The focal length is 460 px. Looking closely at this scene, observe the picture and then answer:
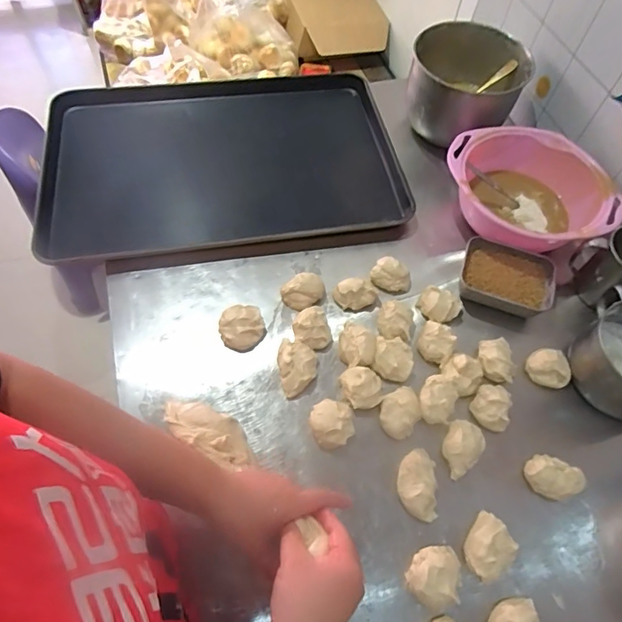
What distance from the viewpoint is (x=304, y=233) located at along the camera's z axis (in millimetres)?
746

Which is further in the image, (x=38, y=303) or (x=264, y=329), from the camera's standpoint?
(x=38, y=303)

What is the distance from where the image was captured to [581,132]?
2.621 feet

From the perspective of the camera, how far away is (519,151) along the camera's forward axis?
79.8 centimetres

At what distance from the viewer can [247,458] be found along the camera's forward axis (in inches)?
21.66

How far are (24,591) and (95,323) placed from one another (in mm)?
1555

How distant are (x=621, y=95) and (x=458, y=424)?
57.2 cm

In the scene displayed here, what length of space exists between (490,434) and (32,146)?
1374 millimetres

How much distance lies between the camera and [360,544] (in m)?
0.534

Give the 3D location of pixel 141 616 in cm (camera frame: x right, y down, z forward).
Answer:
(-9.0, 16.1, 23.9)

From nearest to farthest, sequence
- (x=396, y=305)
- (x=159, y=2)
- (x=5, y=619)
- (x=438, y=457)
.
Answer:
(x=5, y=619)
(x=438, y=457)
(x=396, y=305)
(x=159, y=2)

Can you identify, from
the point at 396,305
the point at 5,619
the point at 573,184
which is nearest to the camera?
the point at 5,619

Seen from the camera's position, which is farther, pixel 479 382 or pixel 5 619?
pixel 479 382

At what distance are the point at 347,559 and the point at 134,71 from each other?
1285mm

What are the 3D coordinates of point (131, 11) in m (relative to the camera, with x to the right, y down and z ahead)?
(-0.556, -0.926, 1.433)

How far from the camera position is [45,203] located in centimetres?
87.8

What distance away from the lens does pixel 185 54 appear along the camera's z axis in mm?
1156

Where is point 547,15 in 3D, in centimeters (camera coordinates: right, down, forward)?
(41.4, -51.8, 81.3)

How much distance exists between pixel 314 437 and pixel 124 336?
11.99 inches

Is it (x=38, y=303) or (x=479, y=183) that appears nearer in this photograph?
(x=479, y=183)

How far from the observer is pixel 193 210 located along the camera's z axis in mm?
849

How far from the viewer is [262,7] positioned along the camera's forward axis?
1418 millimetres

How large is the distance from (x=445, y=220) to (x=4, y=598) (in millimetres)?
818
